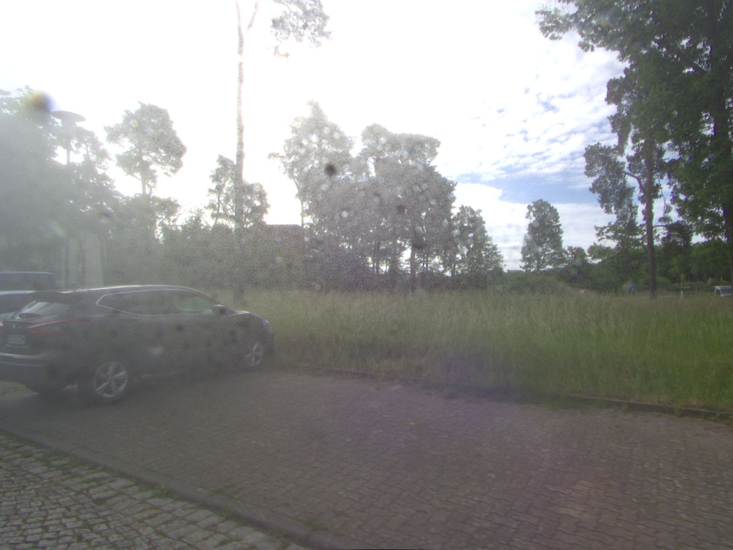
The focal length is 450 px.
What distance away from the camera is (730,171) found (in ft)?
70.0

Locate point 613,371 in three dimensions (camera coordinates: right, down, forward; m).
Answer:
(3.68, 1.38, 6.56)

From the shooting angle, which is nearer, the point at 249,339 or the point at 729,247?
the point at 249,339

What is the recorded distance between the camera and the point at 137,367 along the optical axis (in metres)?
6.69

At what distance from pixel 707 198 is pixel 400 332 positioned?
20.8 meters

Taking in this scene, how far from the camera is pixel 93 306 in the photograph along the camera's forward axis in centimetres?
622

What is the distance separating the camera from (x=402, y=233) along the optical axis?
196 feet

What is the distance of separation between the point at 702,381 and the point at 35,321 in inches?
340

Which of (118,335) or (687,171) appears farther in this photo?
(687,171)

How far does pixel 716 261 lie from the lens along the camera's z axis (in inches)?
904

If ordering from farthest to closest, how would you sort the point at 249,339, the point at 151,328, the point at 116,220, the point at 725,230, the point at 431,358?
1. the point at 116,220
2. the point at 725,230
3. the point at 249,339
4. the point at 431,358
5. the point at 151,328

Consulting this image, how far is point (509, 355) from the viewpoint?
7524 mm

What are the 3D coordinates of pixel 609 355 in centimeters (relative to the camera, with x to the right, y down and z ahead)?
(380, 121, 687)

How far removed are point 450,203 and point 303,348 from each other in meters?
43.9

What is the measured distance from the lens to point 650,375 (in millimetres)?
6360

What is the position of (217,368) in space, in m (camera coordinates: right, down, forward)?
(-2.89, 1.75, 8.81)

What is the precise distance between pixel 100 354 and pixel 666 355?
8145 millimetres

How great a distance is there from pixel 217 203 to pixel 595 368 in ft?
236

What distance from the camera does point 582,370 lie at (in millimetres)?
6690

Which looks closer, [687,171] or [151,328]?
[151,328]

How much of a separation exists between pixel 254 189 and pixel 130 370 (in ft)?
217

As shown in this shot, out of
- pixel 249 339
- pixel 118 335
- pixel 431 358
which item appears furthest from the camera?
pixel 249 339

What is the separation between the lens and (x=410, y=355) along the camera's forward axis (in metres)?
8.67
